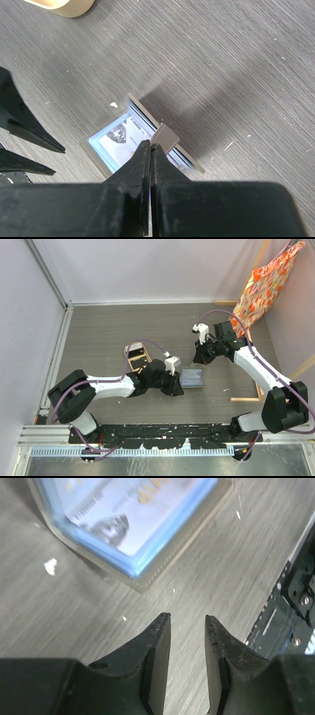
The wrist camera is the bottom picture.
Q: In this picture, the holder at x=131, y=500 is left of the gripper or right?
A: left
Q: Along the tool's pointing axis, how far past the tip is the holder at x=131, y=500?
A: 6.6 centimeters
